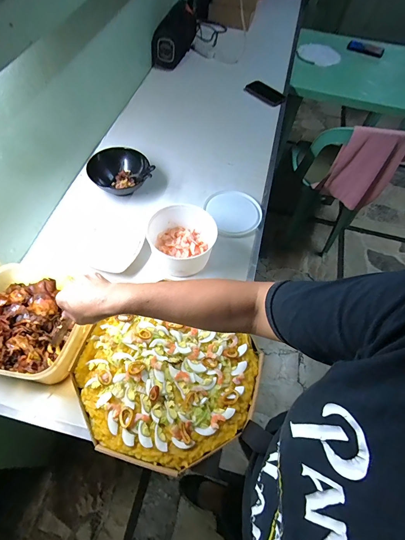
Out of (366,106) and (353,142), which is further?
(366,106)

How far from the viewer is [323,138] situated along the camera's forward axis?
1.13 metres

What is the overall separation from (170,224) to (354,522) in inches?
26.34

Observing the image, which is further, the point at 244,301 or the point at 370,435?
the point at 244,301

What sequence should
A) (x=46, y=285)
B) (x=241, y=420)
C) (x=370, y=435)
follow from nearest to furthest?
(x=370, y=435), (x=241, y=420), (x=46, y=285)

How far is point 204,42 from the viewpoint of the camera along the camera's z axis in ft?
4.57

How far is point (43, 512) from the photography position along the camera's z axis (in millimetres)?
975

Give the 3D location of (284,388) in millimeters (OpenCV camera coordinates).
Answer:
(362, 530, 1265)

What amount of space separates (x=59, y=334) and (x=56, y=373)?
0.273 feet

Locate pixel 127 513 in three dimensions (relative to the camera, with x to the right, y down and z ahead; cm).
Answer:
(-27.2, 88.8, 100.1)

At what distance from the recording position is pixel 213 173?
36.75 inches

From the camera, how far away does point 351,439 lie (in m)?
0.22

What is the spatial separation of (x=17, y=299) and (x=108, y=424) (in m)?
0.32

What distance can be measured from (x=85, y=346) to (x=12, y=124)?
47.8 cm

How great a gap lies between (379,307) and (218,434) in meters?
0.40

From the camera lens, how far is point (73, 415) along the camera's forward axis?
1.777ft

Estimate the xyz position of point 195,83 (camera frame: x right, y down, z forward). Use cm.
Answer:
(-3.2, -76.2, 126.1)

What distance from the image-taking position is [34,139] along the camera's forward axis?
27.16 inches

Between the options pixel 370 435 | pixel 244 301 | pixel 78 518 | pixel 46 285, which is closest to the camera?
pixel 370 435

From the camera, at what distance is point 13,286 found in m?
0.63

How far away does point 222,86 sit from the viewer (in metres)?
1.24

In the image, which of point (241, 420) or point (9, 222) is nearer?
point (241, 420)

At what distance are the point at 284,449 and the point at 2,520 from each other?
1.25m
